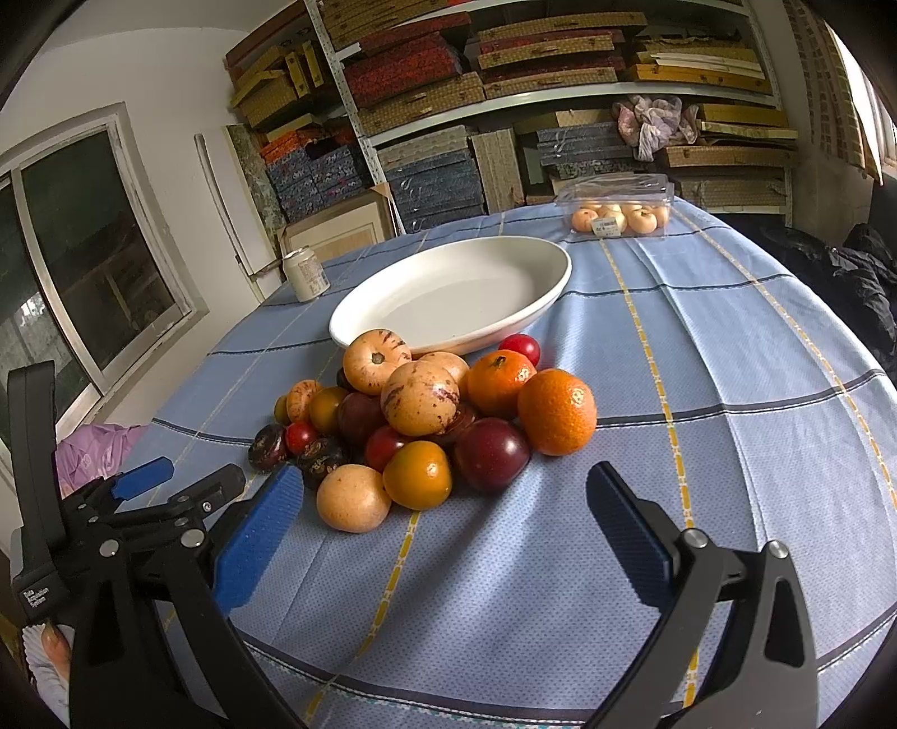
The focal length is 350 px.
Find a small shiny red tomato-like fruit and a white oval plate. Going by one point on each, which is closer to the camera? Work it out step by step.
Small shiny red tomato-like fruit: at (518, 342), depth: about 24.6 cm
White oval plate: at (459, 297), depth: about 38.0 cm
Depths: 24.6 < 38.0
Closer: small shiny red tomato-like fruit
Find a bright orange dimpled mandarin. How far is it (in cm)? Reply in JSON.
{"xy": [555, 406], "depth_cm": 16.7}
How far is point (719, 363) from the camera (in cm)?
19.0
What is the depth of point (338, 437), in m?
0.23
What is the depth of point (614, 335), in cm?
25.6
